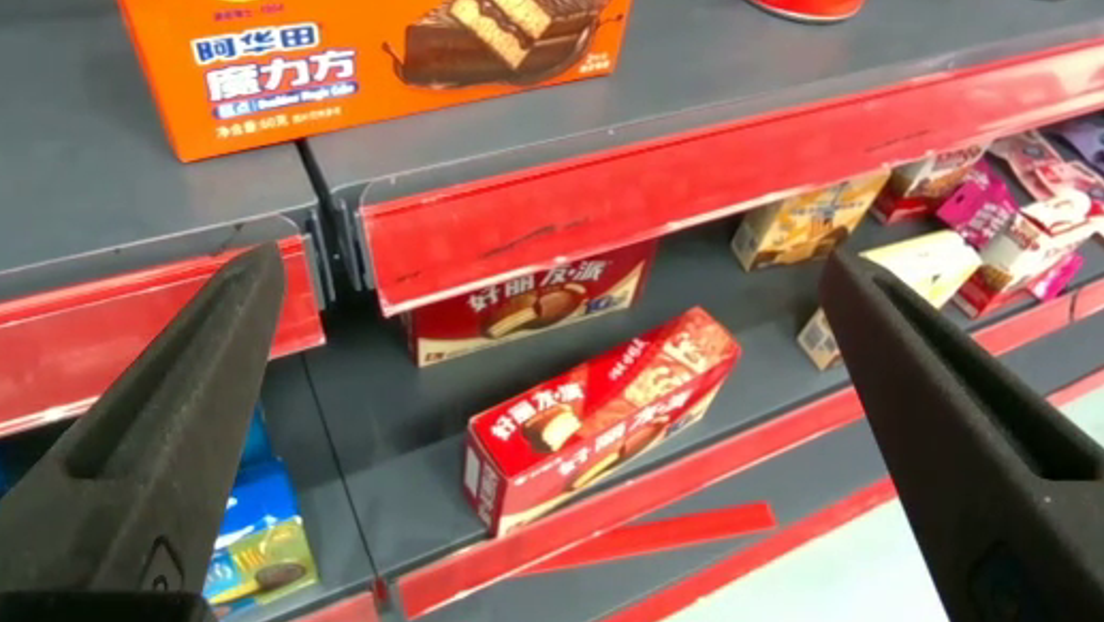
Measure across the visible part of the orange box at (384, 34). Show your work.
True size ≈ 17.5 cm
Opposite edges: (133, 34), (622, 34)
Size in the image = 622 − 133 = 489 px
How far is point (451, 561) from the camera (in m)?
0.587
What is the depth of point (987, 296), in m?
0.828
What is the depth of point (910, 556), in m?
1.218
